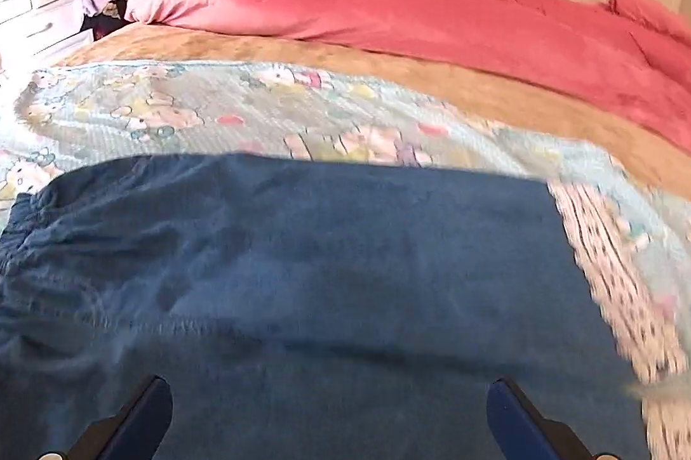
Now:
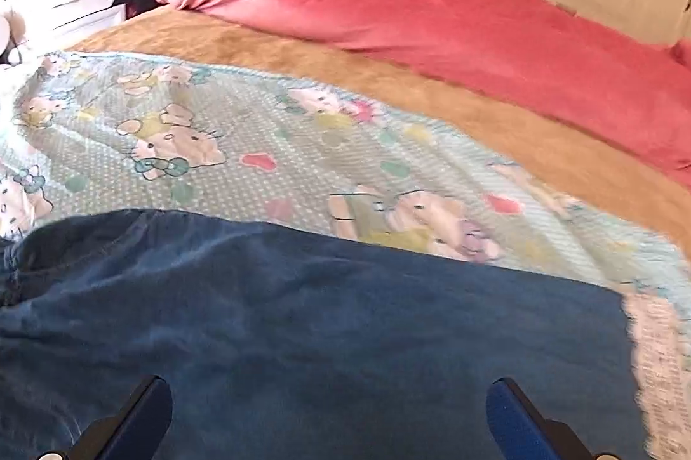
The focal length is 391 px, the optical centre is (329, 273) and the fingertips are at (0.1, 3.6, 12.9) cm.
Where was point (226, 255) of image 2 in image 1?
[210, 171]
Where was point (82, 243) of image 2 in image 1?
[95, 184]
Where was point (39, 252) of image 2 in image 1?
[59, 195]
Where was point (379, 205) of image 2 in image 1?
[327, 138]
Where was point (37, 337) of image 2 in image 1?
[64, 241]
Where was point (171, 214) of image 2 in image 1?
[165, 156]
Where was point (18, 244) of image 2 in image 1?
[41, 192]
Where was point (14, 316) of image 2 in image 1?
[43, 233]
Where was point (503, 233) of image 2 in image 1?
[432, 147]
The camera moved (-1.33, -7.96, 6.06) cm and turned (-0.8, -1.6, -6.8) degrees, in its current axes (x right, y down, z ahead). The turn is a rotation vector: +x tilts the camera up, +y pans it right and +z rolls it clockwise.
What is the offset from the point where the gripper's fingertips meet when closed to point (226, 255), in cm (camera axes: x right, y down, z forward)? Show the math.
Match in image 1: (210, 171)
Lens distortion: too large to triangulate
Depth by eye: about 21.7 cm
Right of the camera = (x - centre x) * depth / focal length = (226 - 329) * 21.7 / 391 = -5.7 cm
Down from the camera = (y - centre y) * depth / focal length = (255 - 273) * 21.7 / 391 = -1.0 cm
From the fingertips = (right, down, depth) - fingertips = (-5.7, -1.0, 21.7) - (0.1, 3.6, 12.9) = (-5.8, -4.6, 8.8) cm
Between the fingers? no
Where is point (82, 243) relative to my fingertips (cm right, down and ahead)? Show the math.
Match in image 1: (95, 184)
Lens distortion: too large to triangulate
Depth by eye: about 21.2 cm
Right of the camera: about -15.7 cm
Down from the camera: about -1.9 cm
From the fingertips = (right, down, depth) - fingertips = (-15.7, -1.9, 21.2) - (0.1, 3.6, 12.9) = (-15.8, -5.5, 8.3) cm
Between the fingers? no
